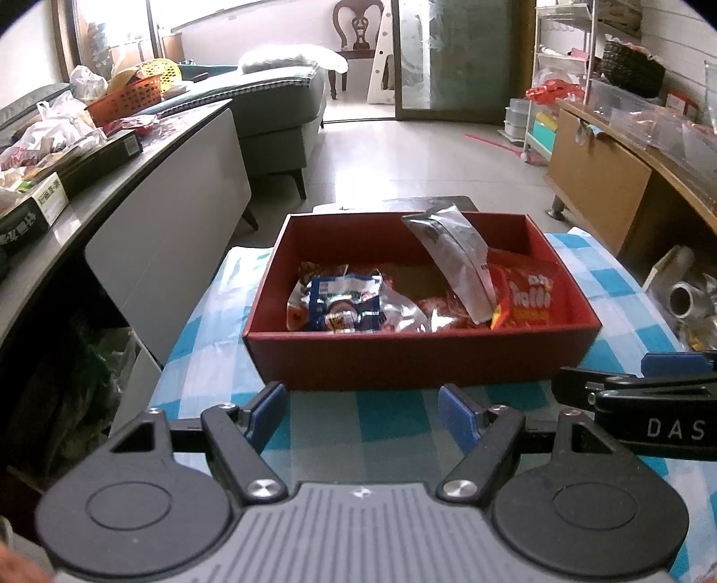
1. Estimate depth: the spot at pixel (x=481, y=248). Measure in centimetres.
Estimated at 30 cm.
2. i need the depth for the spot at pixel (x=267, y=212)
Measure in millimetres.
Looks like 994 mm.
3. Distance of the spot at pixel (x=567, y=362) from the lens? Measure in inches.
That's 10 in.
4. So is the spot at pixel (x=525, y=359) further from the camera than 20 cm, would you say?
Yes.
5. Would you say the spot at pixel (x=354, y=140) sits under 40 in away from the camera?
No.
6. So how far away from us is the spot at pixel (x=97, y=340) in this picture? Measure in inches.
The spot at pixel (x=97, y=340) sits about 13 in away.
